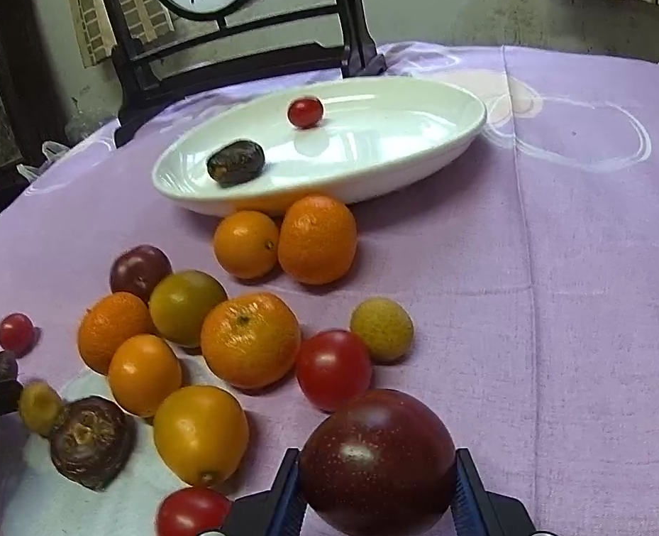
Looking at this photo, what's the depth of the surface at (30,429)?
roughly 19 centimeters

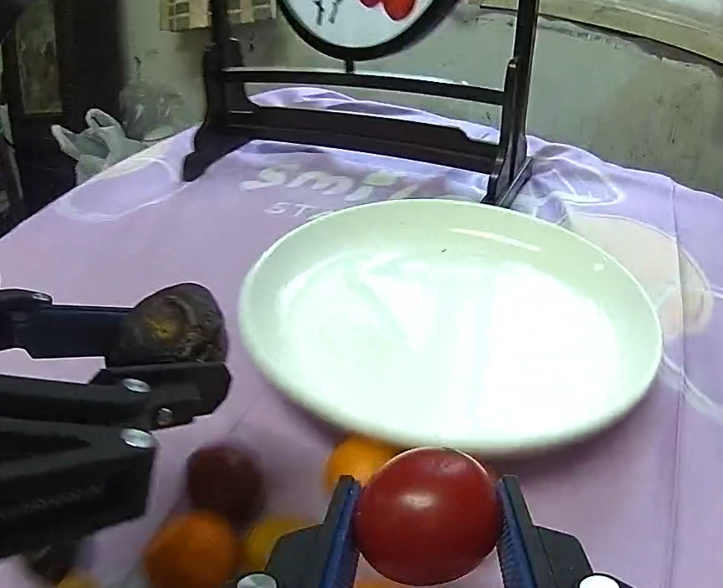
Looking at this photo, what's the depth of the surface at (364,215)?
roughly 40 centimeters

